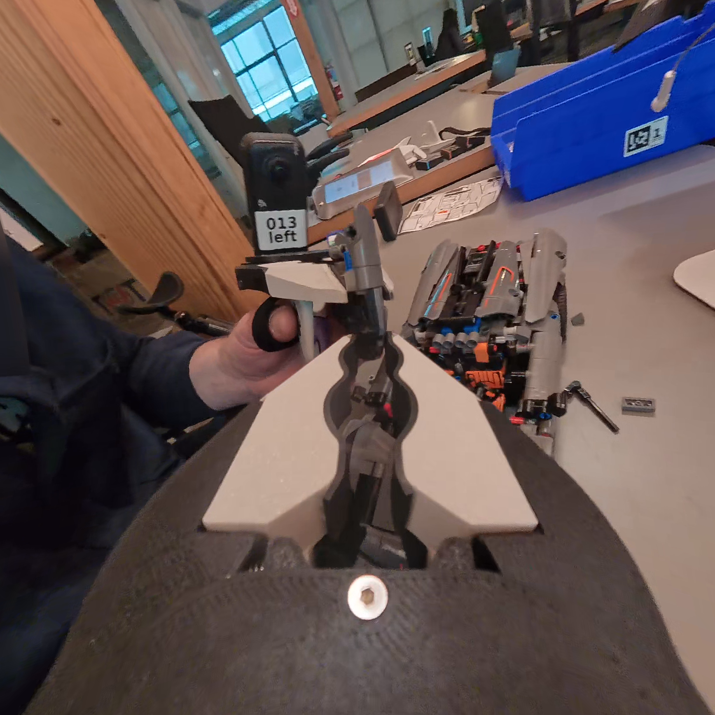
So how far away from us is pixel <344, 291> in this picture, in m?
About 0.147 meters

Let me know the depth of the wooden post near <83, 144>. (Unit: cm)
About 53.9 centimeters

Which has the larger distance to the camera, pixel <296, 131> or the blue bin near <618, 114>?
Pixel <296, 131>

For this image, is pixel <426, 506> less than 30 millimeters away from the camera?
No

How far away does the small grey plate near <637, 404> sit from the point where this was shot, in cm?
About 19.7 centimeters

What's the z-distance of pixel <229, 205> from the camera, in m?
About 4.218 meters

